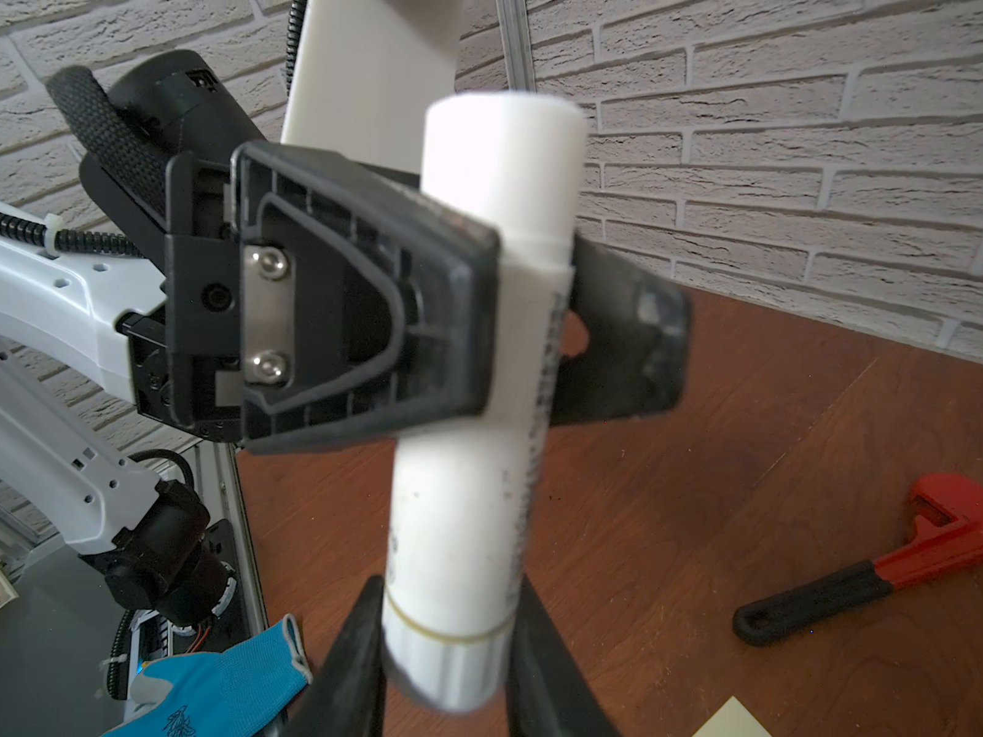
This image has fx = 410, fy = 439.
The white glue stick lies roughly 88 millimetres from the fingertips.
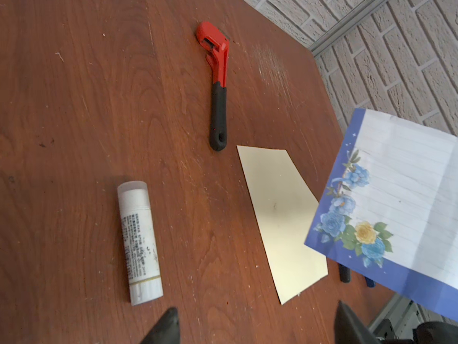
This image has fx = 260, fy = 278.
The pale cream paper envelope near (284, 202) lies roughly 340 millimetres from the fingertips.
